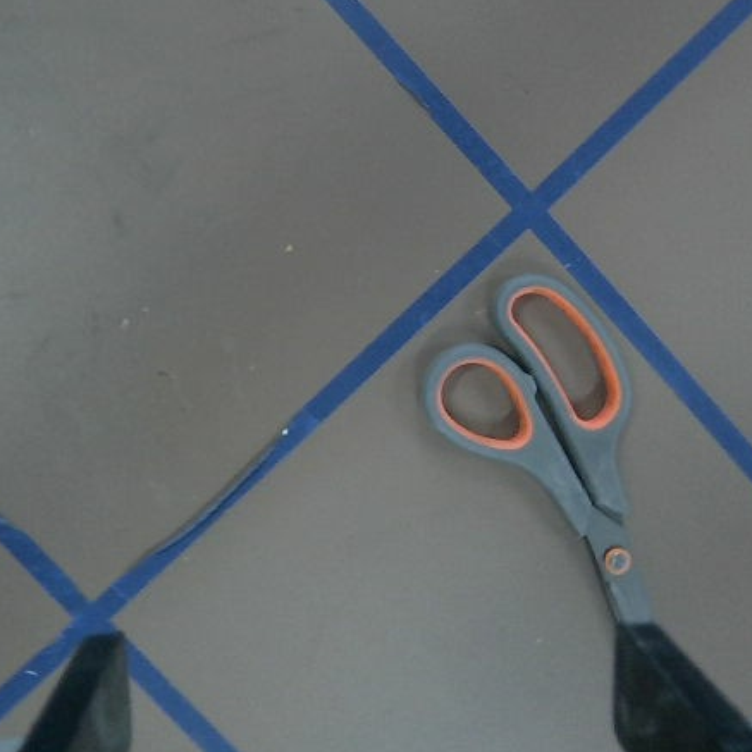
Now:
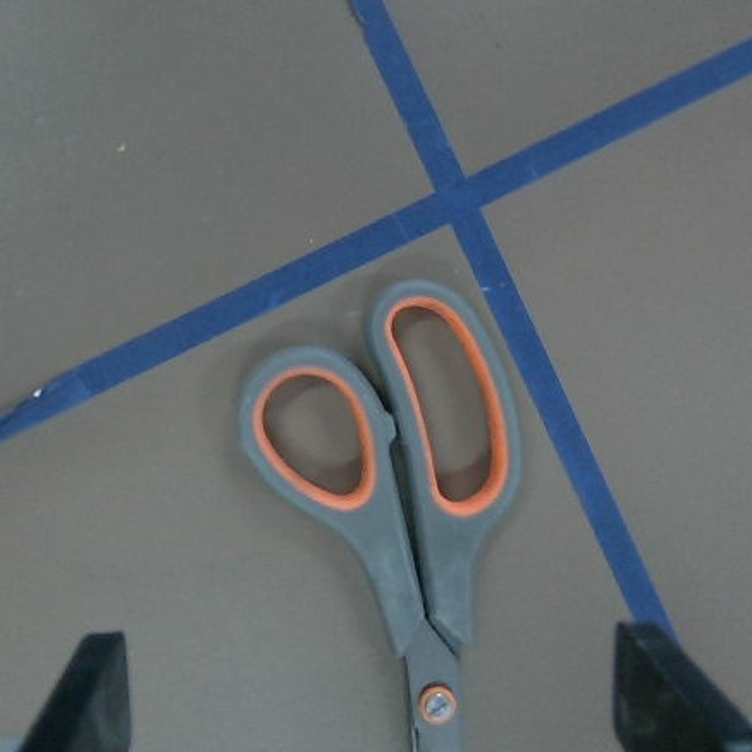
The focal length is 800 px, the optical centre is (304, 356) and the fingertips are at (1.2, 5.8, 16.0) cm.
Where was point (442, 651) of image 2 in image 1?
[610, 524]
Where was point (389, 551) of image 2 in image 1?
[555, 466]
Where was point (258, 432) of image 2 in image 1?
[443, 414]
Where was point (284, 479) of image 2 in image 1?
[470, 440]
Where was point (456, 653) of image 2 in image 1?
[620, 522]
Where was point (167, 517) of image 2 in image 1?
[395, 489]
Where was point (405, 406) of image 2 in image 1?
[537, 365]
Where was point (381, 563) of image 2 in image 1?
[552, 477]
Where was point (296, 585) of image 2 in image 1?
[496, 509]
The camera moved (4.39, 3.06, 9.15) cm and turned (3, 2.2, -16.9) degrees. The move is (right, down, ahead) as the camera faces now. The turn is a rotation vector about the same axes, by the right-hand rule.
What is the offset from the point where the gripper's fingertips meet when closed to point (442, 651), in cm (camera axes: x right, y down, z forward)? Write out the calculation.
Match in image 1: (610, 524)
Lens distortion: small
Without the rotation = (610, 524) rotated by (-3, -2.2, 16.9) degrees = (512, 643)
Parallax in x = 512 − 442 = 70 px
Pixels from centre = 512 − 304 = 208 px
Depth = (focal length × move right − pixels from centre × move ahead) ÷ parallax = (800 × 4.39 − 208 × 9.15) ÷ 70 = (3512 − 1903.2) ÷ 70 = 1608.8 ÷ 70 = 23.0 cm
Right of the camera = (x − centre x) × depth ÷ focal length = (442 − 304) × 23.0 ÷ 800 = 4.0 cm
Down from the camera = (y − centre y) × depth ÷ focal length = (651 − 356) × 23.0 ÷ 800 = 8.5 cm
Offset = (right, down, depth) − fingertips = (4.0, 8.5, 23.0) − (1.2, 5.8, 16.0) = (2.8, 2.7, 7.0) cm
Would closing now pinch that exact spot? no
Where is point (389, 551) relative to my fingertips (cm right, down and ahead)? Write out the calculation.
Match in image 1: (555, 466)
Lens distortion: small
Without the rotation = (555, 466) rotated by (-3, -2.2, 16.9) degrees = (476, 571)
Parallax in x = 476 − 389 = 87 px
Pixels from centre = 476 − 304 = 172 px
Depth = (focal length × move right − pixels from centre × move ahead) ÷ parallax = (800 × 4.39 − 172 × 9.15) ÷ 87 = (3512 − 1573.8) ÷ 87 = 1938.2 ÷ 87 = 22.3 cm
Right of the camera = (x − centre x) × depth ÷ focal length = (389 − 304) × 22.3 ÷ 800 = 2.4 cm
Down from the camera = (y − centre y) × depth ÷ focal length = (551 − 356) × 22.3 ÷ 800 = 5.4 cm
Offset = (right, down, depth) − fingertips = (2.4, 5.4, 22.3) − (1.2, 5.8, 16.0) = (1.2, -0.4, 6.3) cm
Would closing now pinch that exact spot? no
